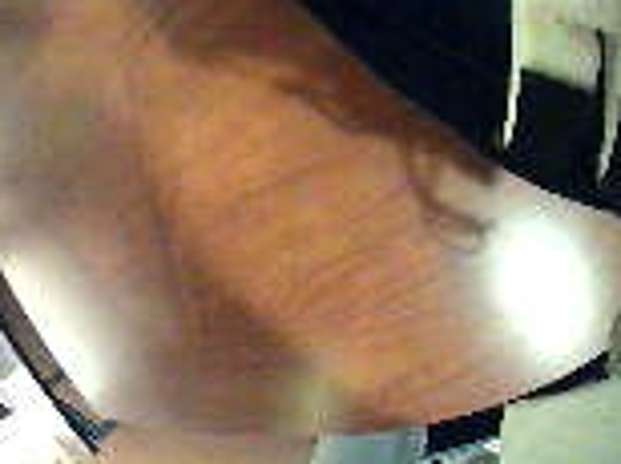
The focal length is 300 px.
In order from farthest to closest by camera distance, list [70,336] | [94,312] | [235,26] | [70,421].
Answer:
1. [70,421]
2. [70,336]
3. [94,312]
4. [235,26]

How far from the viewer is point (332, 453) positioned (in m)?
0.972

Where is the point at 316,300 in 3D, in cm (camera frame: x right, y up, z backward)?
(0.5, -4.4, -20.2)

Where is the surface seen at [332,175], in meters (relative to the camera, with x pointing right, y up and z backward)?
(0.013, 0.030, -0.169)

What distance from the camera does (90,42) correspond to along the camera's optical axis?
6.05 inches

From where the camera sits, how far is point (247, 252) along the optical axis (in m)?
0.198

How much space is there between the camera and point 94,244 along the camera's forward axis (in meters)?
0.228

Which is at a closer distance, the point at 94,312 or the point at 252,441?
the point at 94,312

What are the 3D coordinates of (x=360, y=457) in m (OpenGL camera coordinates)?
(0.221, -0.723, -0.898)

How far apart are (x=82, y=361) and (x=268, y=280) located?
0.338 metres

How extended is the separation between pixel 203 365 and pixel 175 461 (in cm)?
272.6

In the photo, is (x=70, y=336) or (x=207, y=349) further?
(x=70, y=336)

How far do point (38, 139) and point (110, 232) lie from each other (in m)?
0.124

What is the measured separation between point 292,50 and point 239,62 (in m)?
0.030

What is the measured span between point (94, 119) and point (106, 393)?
386 millimetres

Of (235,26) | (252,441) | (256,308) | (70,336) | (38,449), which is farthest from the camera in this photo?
(38,449)

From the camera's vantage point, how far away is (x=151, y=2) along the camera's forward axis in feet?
0.459

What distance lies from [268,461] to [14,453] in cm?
568.6

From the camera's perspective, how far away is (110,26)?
14.8cm

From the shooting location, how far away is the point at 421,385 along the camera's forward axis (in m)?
0.212

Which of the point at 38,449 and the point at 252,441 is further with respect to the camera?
the point at 38,449

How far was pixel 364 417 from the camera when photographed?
23.5cm

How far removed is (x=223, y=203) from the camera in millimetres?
187
